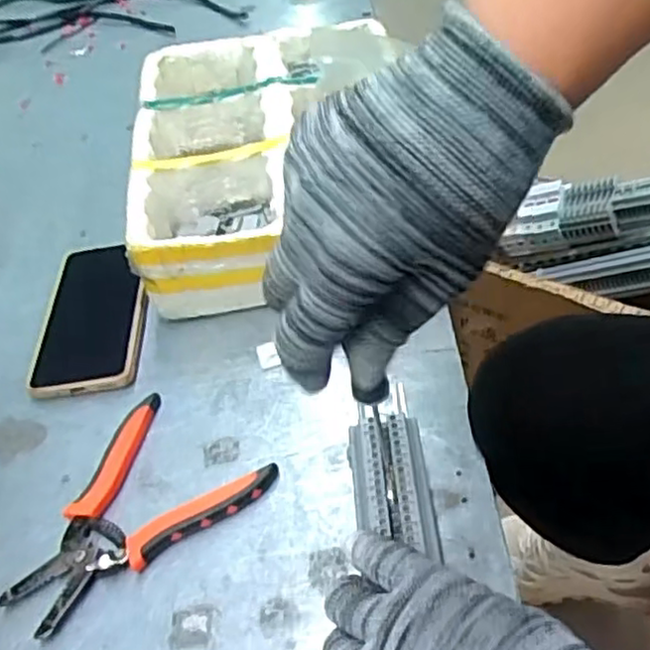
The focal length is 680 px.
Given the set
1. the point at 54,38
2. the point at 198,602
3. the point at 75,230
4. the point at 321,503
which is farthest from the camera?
the point at 54,38

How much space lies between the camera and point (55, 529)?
431 mm

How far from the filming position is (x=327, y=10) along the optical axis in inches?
38.99

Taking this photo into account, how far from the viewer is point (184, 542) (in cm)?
41.3

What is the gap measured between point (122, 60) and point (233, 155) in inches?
16.74

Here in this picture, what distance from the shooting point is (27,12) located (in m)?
1.070

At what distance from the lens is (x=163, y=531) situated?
410 millimetres

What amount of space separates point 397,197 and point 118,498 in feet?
0.996

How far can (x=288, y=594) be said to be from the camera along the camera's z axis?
37.9 cm

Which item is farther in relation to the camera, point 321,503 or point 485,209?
point 321,503

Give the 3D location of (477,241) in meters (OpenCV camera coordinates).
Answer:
(0.055, -0.029, 0.242)

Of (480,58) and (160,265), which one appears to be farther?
(160,265)

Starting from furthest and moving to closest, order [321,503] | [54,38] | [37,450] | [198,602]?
[54,38] → [37,450] → [321,503] → [198,602]

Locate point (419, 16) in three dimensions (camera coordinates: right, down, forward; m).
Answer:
(0.245, -0.770, 1.790)

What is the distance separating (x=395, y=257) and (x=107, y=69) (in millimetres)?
791

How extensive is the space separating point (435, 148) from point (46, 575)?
0.339 m

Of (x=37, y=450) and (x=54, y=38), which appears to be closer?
(x=37, y=450)

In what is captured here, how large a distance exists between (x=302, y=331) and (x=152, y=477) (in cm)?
24.8

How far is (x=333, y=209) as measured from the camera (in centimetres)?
23.5

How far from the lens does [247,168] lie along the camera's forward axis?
0.601 m

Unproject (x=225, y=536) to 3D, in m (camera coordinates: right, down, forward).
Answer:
(-0.061, 0.131, 0.414)

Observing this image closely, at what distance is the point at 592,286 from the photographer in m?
0.793

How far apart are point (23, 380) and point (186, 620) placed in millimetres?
244
